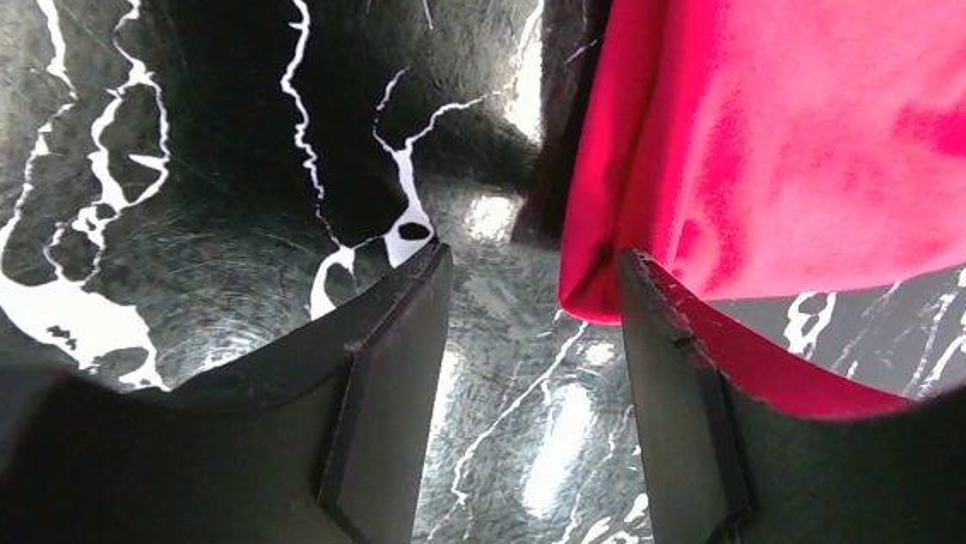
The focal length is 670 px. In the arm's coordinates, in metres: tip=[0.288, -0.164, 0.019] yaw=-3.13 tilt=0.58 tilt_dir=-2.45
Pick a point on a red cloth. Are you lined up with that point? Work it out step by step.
Red cloth: pixel (836, 103)
Where the gripper would land: (507, 237)
Error right in the image ≈ 0.084 m
Error up in the image ≈ 0.026 m
Image right, in the arm's axes = (cos(yaw), sin(yaw)) = (cos(-3.13), sin(-3.13)) = (-1.000, -0.012)
Image up, in the arm's axes = (-sin(yaw), cos(yaw)) = (0.012, -1.000)
Move = error right × image right + error up × image up = 0.084 × (-1.000, -0.012) + 0.026 × (0.012, -1.000) = (-0.084, -0.027) m
New position = tip + move = (0.288, -0.164) + (-0.084, -0.027) = (0.204, -0.191) m
Length of the move = √((-0.084)² + (-0.027)²) = 0.088 m
Lined up (within 0.02 m)? 0.088 ≥ 0.02, so no
